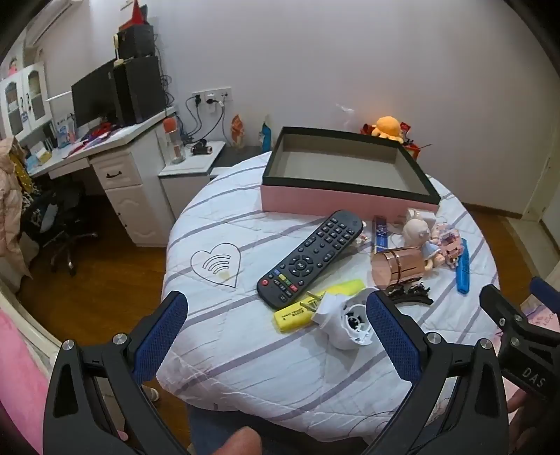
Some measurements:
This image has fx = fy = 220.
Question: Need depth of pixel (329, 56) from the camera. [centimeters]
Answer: 86.6

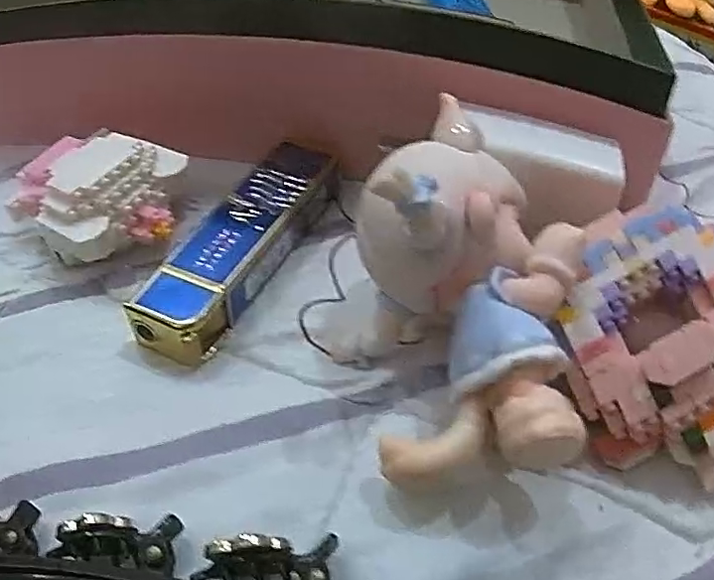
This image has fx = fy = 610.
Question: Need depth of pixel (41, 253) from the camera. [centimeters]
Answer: 16.8

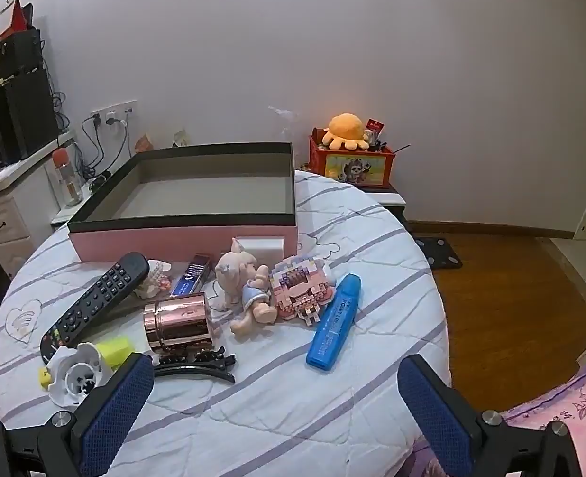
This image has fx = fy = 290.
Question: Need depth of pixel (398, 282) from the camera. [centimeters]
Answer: 29.3

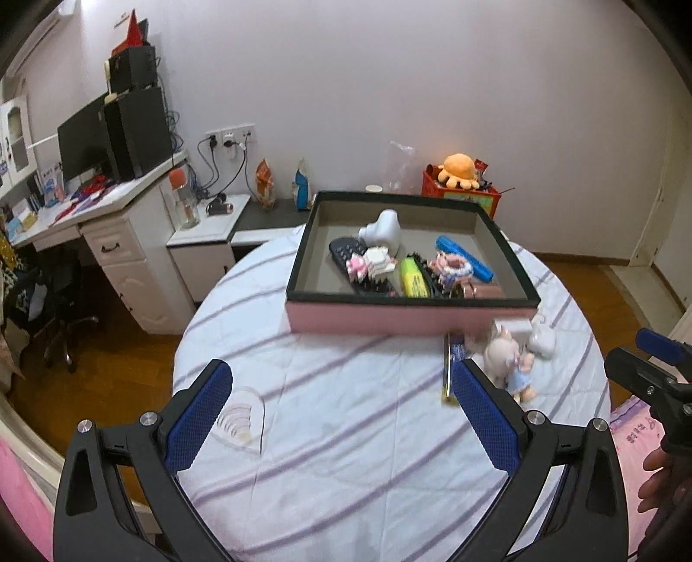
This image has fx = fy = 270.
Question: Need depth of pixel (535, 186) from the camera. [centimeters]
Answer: 116.1

